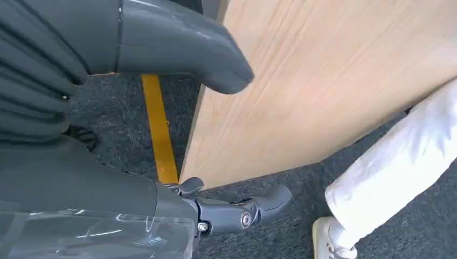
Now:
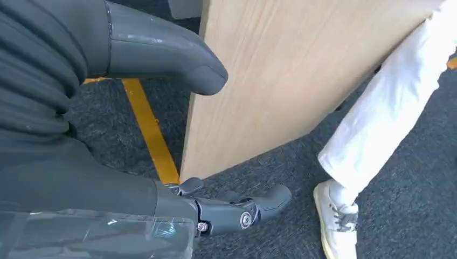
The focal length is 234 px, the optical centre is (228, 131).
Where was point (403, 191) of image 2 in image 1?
[411, 243]
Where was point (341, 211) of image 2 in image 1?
[337, 254]
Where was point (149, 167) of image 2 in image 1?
[151, 168]
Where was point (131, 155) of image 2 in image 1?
[136, 153]
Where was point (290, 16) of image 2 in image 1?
[311, 56]
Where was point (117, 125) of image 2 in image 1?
[128, 121]
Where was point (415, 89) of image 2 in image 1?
[443, 145]
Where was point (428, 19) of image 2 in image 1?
out of view
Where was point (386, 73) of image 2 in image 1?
[413, 120]
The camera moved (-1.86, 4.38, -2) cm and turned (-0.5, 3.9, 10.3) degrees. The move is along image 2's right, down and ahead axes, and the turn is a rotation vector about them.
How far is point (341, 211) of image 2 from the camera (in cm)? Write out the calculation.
Same point in image 1: (337, 254)
Lens distortion: small
Corrected for the turn = (337, 254) rotated by (0.5, -3.9, -10.3) degrees = (337, 228)
Shift in y = 228 - 211 = 17 px
Pixels from centre = 228 - 131 = 97 px
Depth = (focal length · move down - pixels from centre · move ahead) / shift = (234 · 4.38 - 97 · (-2)) / 17 = (1024.92 - (-194)) / 17 = 1218.92 / 17 = 71.7 cm
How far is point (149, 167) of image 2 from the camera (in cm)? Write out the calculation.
Same point in image 1: (151, 168)
Lens distortion: small
Corrected for the turn = (151, 168) rotated by (0.5, -3.9, -10.3) degrees = (141, 182)
Shift in y = 182 - 167 = 15 px
Pixels from centre = 182 - 131 = 51 px
Depth = (focal length · move down - pixels from centre · move ahead) / shift = (234 · 4.38 - 51 · (-2)) / 15 = (1024.92 - (-102)) / 15 = 1126.92 / 15 = 75.1 cm
